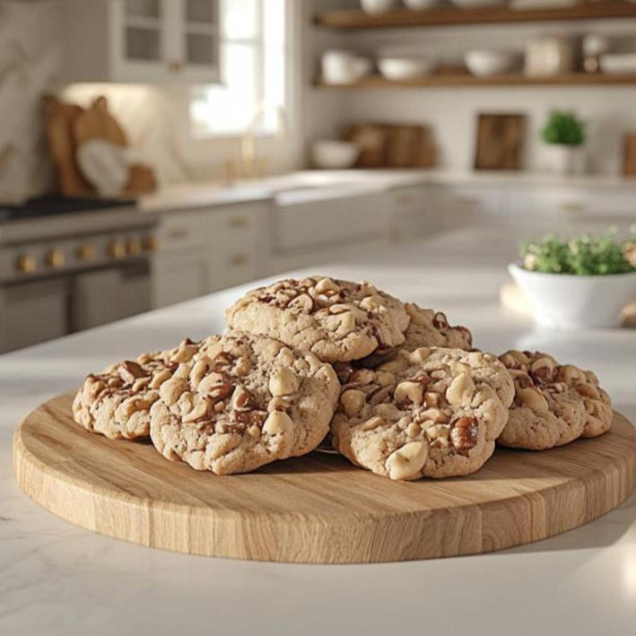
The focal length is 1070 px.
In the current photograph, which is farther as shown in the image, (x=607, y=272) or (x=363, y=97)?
(x=363, y=97)

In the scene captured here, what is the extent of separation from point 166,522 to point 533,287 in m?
1.03

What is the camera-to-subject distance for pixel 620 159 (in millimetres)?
6012

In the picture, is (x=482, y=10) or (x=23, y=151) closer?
(x=23, y=151)

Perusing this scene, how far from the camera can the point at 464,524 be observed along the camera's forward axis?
85 centimetres

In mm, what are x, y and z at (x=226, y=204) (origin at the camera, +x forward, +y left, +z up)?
(4465, 381, 471)

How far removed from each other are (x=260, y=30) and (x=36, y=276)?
291cm

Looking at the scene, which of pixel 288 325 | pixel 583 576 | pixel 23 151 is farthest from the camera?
pixel 23 151

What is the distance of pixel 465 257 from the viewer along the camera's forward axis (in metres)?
2.60

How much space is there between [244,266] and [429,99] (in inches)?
89.7

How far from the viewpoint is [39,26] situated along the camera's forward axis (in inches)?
171

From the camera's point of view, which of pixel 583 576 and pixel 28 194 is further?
pixel 28 194

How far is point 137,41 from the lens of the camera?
4453mm

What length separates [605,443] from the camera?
1022 millimetres

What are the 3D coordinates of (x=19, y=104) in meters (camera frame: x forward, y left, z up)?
(4.36, 1.22, 0.87)

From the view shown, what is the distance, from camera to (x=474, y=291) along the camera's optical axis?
2.13 metres

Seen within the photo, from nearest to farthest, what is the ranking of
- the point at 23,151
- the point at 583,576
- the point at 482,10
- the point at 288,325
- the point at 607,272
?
the point at 583,576, the point at 288,325, the point at 607,272, the point at 23,151, the point at 482,10

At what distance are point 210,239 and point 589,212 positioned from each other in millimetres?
2119

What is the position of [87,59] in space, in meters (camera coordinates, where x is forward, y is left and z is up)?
(4.36, 0.94, 1.05)

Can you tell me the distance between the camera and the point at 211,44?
16.1 ft

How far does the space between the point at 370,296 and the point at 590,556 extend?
0.36 metres

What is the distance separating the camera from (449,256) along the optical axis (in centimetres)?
263

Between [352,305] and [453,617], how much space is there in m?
0.38
